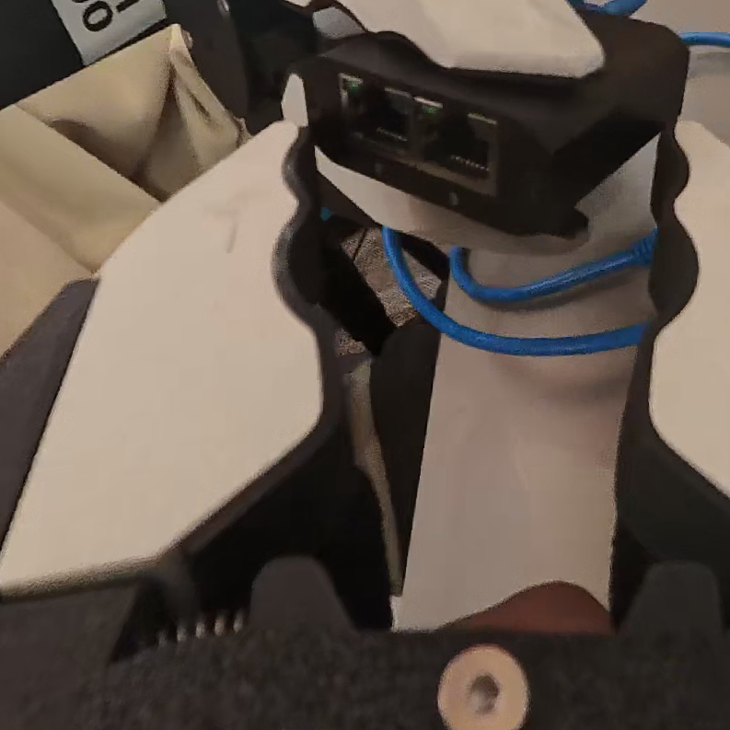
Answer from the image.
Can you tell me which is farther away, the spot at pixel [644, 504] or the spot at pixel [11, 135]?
spot at pixel [11, 135]
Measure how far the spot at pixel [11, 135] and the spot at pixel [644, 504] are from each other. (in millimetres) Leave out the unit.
382
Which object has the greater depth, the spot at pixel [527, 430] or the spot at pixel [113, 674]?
spot at pixel [527, 430]
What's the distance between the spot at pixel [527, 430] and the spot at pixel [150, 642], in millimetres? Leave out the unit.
207
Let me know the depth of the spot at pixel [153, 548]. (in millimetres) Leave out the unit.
71
